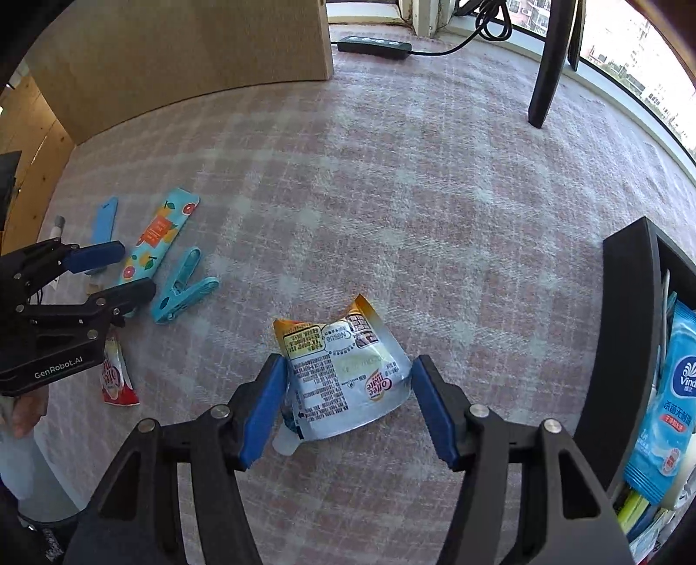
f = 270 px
Query: Identify whichever of the spot at pixel x=437, y=114 and the spot at pixel x=292, y=404 lies farther from the camera. Reply in plain English.
Result: The spot at pixel x=437, y=114 is more distant.
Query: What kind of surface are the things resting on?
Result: They are on a table covered with a checked cloth.
Query: I want to know how far the sachet located at x=343, y=373 is from the camera. Give it in centimeters. Reply in plain English.
Result: 11 cm, roughly.
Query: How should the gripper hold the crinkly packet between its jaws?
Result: Gently, without squeezing hard
Query: Give me the depth of the spot at pixel x=466, y=343. Give it in centimeters. Reply in plain English.
Result: 13 cm.
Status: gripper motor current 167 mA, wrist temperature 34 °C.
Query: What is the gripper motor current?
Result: 167 mA
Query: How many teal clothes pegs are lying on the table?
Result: There is one teal clothes peg.
Query: What's the distance from my viewpoint to the spot at pixel x=388, y=195 in centimeters? Reply in plain English.
Result: The depth is 15 cm.
